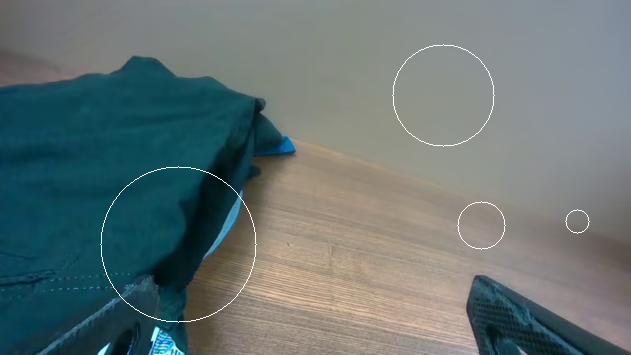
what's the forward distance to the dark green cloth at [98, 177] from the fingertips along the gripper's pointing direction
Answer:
Approximately 0.127 metres.
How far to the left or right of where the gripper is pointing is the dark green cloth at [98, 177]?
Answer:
0.150 metres left, roughly.
